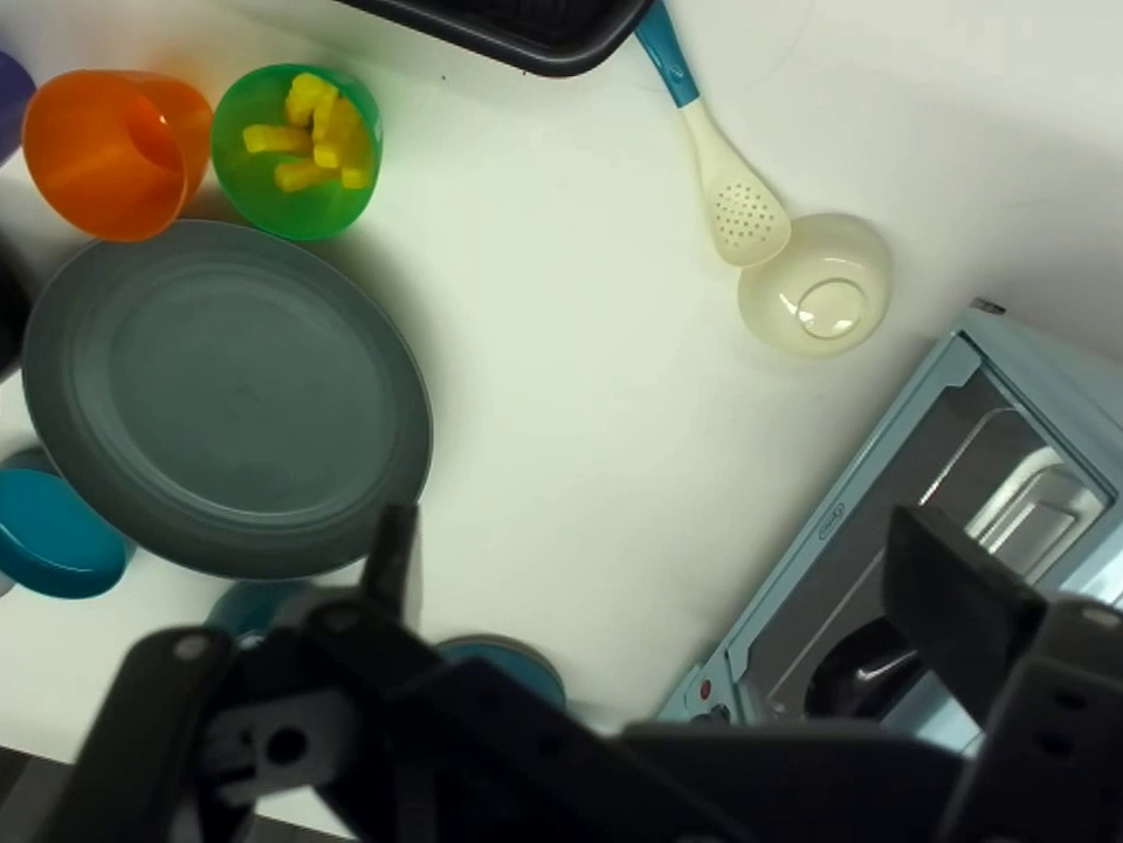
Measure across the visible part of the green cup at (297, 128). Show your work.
Real size: about 8.0 cm
Edges: (297, 64), (297, 240)
Size in the image = 240 - 64 = 176 px
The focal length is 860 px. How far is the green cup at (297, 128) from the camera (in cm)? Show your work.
Distance = focal length * real size / size in the image = 860 * 8.0 / 176 = 39.1 cm
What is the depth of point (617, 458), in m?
0.545
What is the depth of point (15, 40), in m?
0.444
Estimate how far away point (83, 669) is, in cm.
71.2
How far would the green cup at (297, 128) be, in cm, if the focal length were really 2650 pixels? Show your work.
Distance = focal length * real size / size in the image = 2650 * 8.0 / 176 = 120.5 cm
